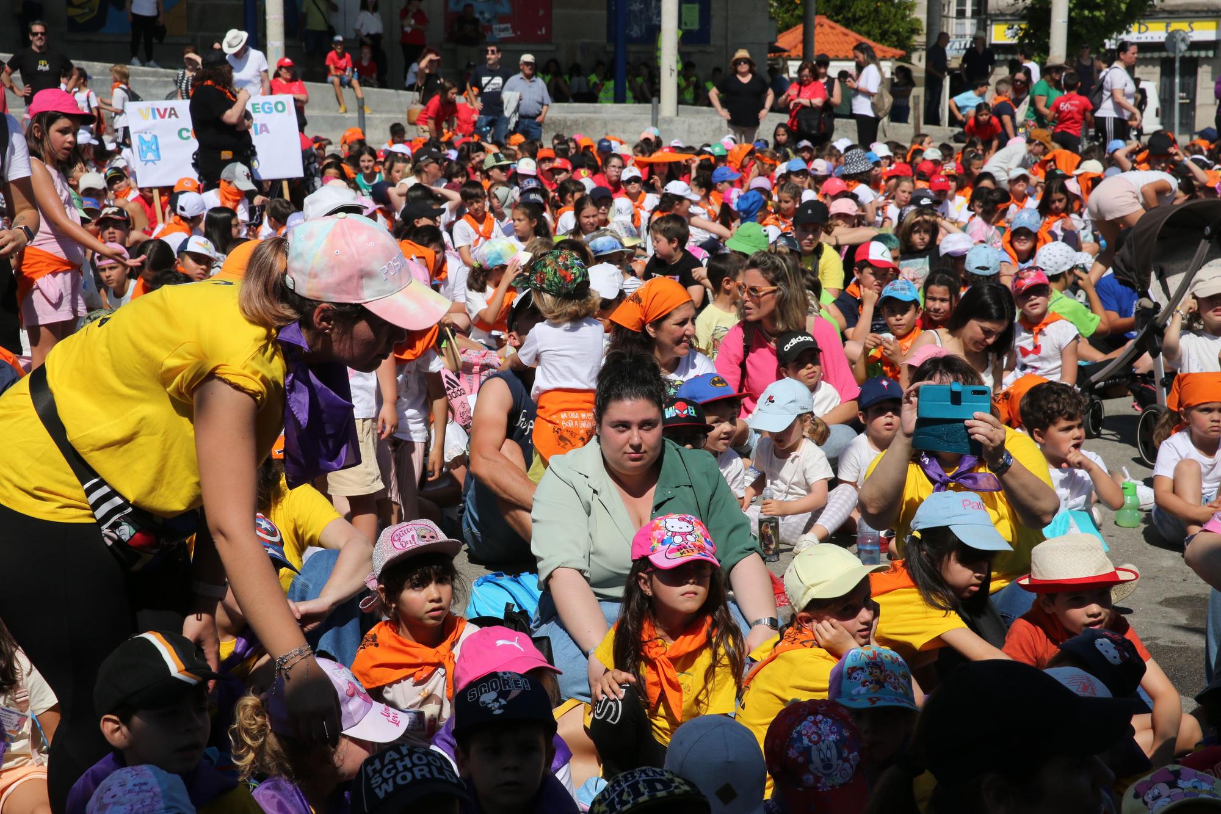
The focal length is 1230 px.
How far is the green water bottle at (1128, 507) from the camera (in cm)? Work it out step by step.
Edges: (1132, 479), (1127, 528)
True size ≈ 27.4 cm
Size in the image = √((1132 − 1127)² + (528 − 479)²) = 49 px
Distance from the camera = focal length × true size ÷ size in the image = 1230 × 27.4 ÷ 49 = 687.8 cm
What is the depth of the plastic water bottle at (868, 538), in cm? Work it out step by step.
Edges: (863, 518), (863, 564)
True size ≈ 20.5 cm
Size in the image = 564 − 518 = 46 px
Distance from the camera = focal length × true size ÷ size in the image = 1230 × 20.5 ÷ 46 = 548.2 cm
